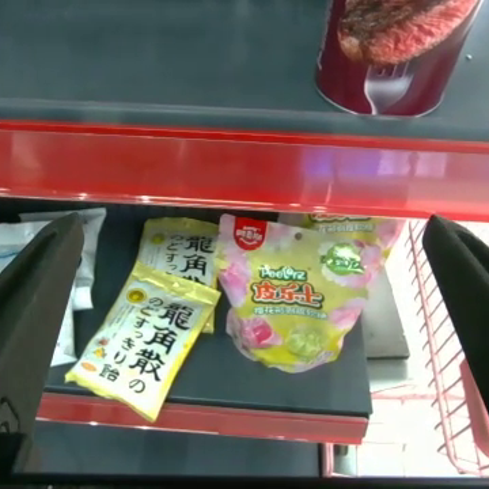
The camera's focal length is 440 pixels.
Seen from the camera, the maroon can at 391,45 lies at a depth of 19.2 cm.
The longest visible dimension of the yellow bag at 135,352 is 18.1 cm.
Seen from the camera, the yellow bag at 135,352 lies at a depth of 56.2 cm.
